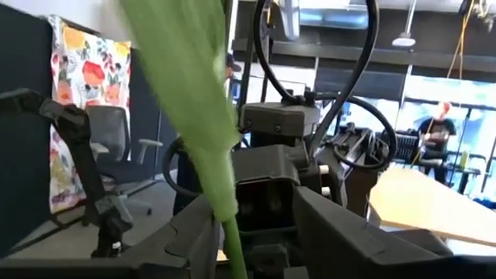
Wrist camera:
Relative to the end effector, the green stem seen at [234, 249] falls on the left.
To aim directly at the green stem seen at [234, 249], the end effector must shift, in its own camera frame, down.
